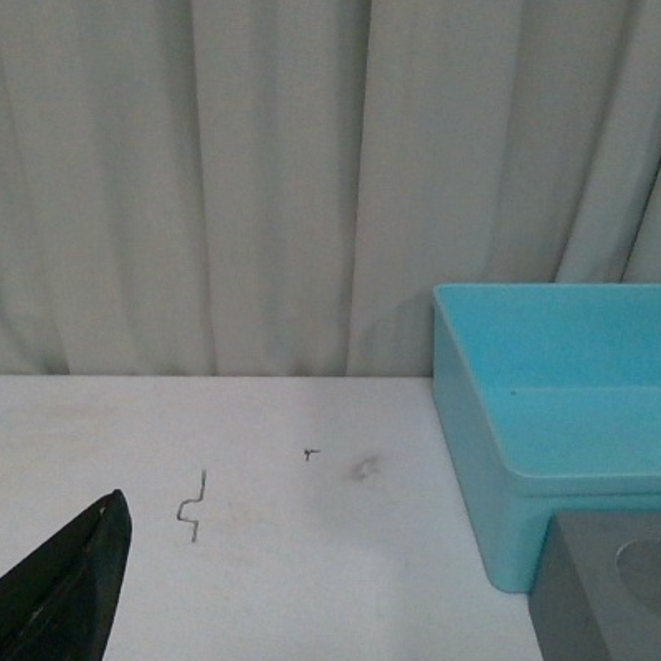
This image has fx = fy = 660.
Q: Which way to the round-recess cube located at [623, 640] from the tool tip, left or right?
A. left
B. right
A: B. right
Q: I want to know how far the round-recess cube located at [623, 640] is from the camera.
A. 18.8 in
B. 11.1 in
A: B. 11.1 in
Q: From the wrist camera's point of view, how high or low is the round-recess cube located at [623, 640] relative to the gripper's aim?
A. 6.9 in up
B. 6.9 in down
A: B. 6.9 in down
